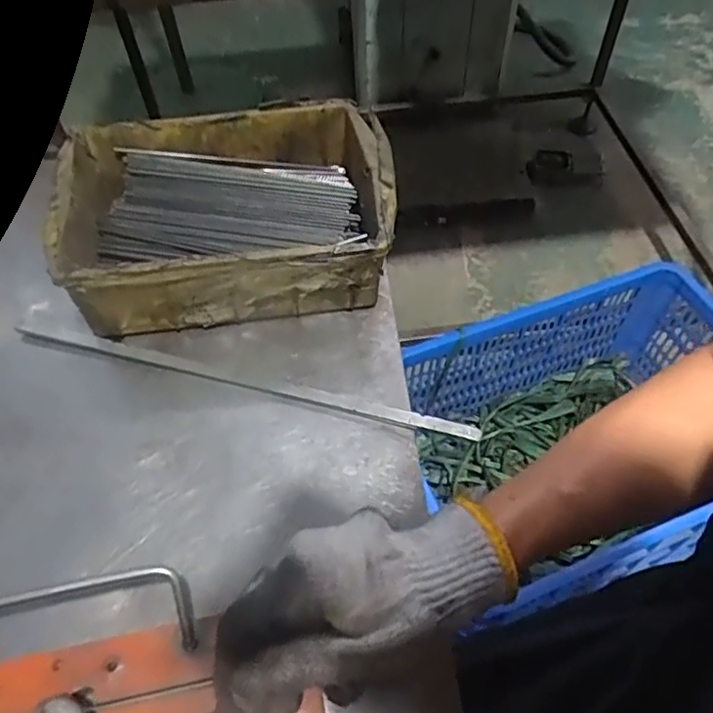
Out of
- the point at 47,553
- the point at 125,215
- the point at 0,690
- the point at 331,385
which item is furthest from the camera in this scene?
the point at 125,215

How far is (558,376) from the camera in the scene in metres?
1.196

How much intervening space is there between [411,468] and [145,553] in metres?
0.180

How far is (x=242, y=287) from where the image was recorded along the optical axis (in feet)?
1.462

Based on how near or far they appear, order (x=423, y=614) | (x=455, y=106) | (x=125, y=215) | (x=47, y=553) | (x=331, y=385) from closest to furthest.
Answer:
(x=423, y=614)
(x=47, y=553)
(x=331, y=385)
(x=125, y=215)
(x=455, y=106)

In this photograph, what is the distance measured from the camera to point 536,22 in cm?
173.6

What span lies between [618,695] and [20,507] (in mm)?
407

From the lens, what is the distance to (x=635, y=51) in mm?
1774

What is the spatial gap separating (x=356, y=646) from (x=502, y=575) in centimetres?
7.6

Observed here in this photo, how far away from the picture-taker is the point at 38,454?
41.4 cm

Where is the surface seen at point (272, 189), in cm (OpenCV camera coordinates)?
(-7.1, -14.2, 51.8)

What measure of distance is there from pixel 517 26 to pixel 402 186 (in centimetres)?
66.8

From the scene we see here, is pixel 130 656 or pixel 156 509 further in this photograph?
pixel 156 509

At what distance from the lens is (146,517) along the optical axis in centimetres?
39.2

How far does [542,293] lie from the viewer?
142.7 centimetres

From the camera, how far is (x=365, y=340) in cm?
47.7

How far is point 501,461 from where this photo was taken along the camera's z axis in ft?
3.601

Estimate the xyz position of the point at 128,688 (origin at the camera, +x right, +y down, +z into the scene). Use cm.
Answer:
(-12.3, 17.9, 32.8)

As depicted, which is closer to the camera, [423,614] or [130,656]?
[423,614]

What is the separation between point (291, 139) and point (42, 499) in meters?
0.347

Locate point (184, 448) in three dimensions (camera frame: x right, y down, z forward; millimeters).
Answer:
(-119, 64, 419)

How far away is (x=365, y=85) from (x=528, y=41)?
556 mm

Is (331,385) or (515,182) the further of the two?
(515,182)
